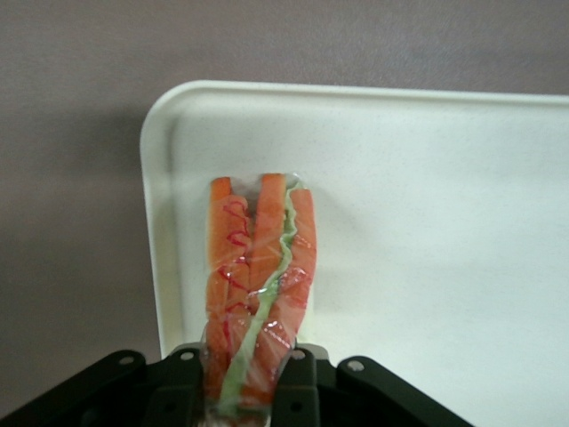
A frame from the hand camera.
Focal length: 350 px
- Is it the sandwich @ (258, 285) or the point at (469, 219) that's closer to the camera?
- The sandwich @ (258, 285)
- Tell me the distance between the camera and the point at (303, 168).
- About 7.4 inches
- What's the extra depth of the point at (528, 380) beyond the point at (363, 165)?
- About 1.8 inches
- For this image, determine the depth of the point at (375, 213).
- About 7.7 inches
- What's the distance to the point at (286, 36) from the camera position?
- About 6.6 inches
- Give me the range from the camera to the point at (323, 383).
- About 4.3 inches
- Compute the norm of the vector from the point at (303, 168) to the sandwich @ (258, 285).
- About 3.3 inches
